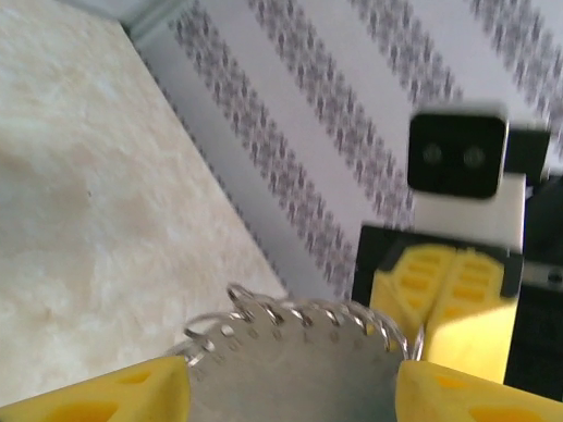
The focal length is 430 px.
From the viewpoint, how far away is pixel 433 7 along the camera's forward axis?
627mm

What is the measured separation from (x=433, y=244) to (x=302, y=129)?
0.530 meters

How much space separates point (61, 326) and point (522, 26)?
673 millimetres

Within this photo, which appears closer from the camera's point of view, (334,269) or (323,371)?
(323,371)

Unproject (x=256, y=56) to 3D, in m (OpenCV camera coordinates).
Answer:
(-0.040, -0.254, 0.708)

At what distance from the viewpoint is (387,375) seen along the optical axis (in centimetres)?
12.6

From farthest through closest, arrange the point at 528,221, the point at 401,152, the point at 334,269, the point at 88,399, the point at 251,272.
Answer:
1. the point at 334,269
2. the point at 401,152
3. the point at 251,272
4. the point at 528,221
5. the point at 88,399

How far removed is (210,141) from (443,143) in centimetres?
59.5

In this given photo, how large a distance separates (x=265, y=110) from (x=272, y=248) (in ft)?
0.773

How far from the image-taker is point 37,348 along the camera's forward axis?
0.275m

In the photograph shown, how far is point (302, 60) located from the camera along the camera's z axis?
68.9cm

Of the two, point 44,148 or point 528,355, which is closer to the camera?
point 528,355

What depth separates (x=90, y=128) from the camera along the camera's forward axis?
1.497 ft

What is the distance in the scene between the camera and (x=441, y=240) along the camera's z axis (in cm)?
20.1

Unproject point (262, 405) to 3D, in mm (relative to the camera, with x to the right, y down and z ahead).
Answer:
(-5, 58, 125)

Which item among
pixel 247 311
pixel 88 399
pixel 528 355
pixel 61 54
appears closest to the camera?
pixel 88 399

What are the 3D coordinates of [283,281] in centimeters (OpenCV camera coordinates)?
(0.4, 12.4, 75.5)

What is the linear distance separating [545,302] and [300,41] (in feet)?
1.942

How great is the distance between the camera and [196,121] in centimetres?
75.2

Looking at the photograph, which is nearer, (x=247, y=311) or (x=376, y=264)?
(x=247, y=311)

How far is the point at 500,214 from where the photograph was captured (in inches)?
7.72

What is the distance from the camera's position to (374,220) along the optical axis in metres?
0.699

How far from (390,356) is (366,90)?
0.602 metres
